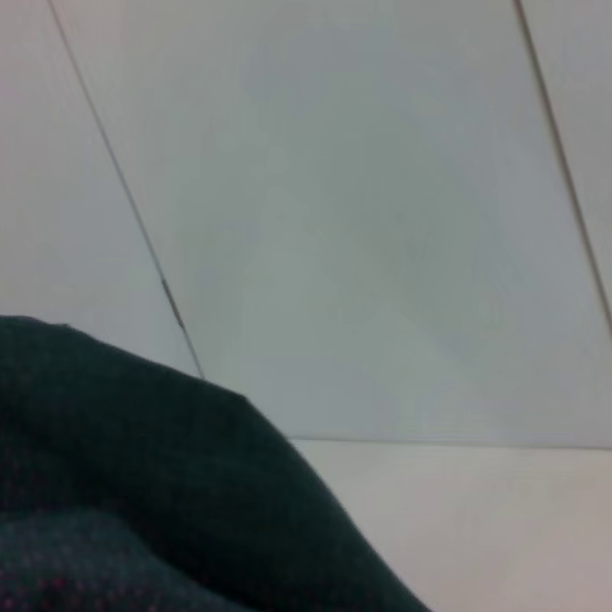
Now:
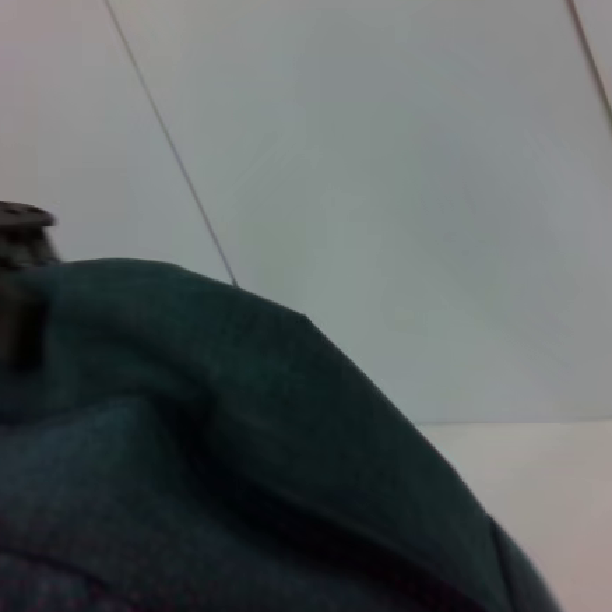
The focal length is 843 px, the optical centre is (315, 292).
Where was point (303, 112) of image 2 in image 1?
[246, 114]
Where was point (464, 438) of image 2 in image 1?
[402, 460]
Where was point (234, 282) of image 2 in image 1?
[170, 288]
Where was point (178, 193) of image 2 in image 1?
[113, 191]
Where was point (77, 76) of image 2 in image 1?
[9, 62]
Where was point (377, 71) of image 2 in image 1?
[324, 77]
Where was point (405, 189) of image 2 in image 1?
[350, 201]
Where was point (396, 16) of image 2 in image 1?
[344, 19]
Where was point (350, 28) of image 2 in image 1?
[295, 29]
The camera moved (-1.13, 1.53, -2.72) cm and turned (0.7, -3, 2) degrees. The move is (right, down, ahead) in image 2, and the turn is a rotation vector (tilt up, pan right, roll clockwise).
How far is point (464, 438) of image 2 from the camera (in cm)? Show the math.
Same point in image 1: (402, 460)
Lens distortion: small
With the camera's turn undone = (402, 460) rotated by (-0.7, 3, -2) degrees = (453, 468)
Shift in y = 468 - 438 = 30 px
Pixels from centre = 468 - 292 = 176 px
Depth = (focal length × move down - pixels from centre × move ahead) / shift = (843 × 1.53 - 176 × (-2.72)) / 30 = (1289.79 - (-478.72)) / 30 = 1768.51 / 30 = 59.0 cm
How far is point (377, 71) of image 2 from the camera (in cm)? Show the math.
Same point in image 1: (324, 77)
Lens distortion: small
With the camera's turn undone = (324, 77) rotated by (-0.7, 3, -2) degrees = (361, 87)
Shift in x = 361 - 377 = -16 px
Pixels from centre = 361 - 315 = 46 px
Depth = (focal length × move right - pixels from centre × move ahead) / shift = (843 × (-1.13) - 46 × (-2.72)) / (-16) = (-952.59 - (-125.12)) / (-16) = -827.47 / (-16) = 51.7 cm
